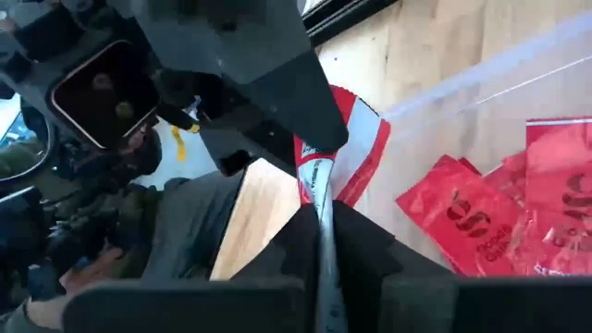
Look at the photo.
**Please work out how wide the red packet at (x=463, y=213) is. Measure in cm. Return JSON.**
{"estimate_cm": 4.6}

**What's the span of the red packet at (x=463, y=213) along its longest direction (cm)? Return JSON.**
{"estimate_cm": 6.7}

